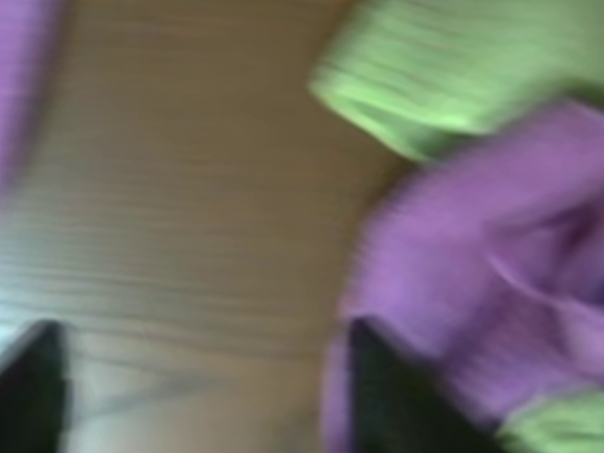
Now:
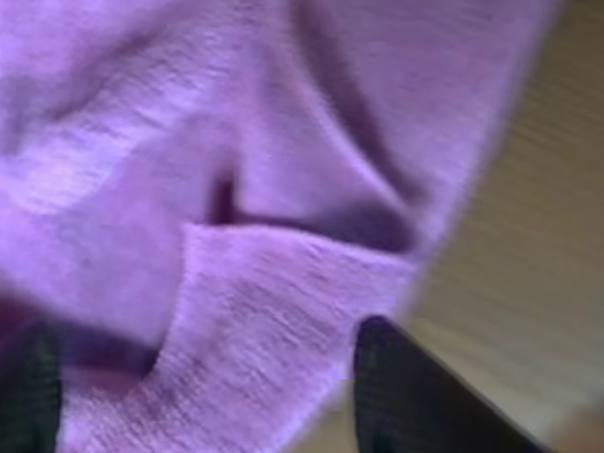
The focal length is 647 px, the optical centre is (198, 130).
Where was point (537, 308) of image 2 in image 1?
[187, 276]
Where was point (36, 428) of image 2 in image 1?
on the gripper
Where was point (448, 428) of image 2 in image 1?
on the gripper
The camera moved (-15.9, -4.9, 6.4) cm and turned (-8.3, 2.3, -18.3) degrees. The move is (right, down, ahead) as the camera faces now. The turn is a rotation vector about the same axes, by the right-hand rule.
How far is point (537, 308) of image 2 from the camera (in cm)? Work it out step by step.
Same point in image 1: (187, 276)
Lens distortion: small
Without the rotation = (187, 276) rotated by (8.3, -2.3, 18.3) degrees = (132, 167)
Parallax in x = 132 - 537 = -405 px
Pixels from centre = 132 - 198 = -66 px
Depth = (focal length × move right - pixels from centre × move ahead) / parallax = (647 × (-15.9) - (-66) × 6.4) / (-405) = (-10287.3 - (-422.4)) / (-405) = -9864.9 / (-405) = 24.4 cm
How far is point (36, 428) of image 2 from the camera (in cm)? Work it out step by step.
Same point in image 1: it moves with the camera, so can't triangulate
Estimated depth ≈ 8.1 cm
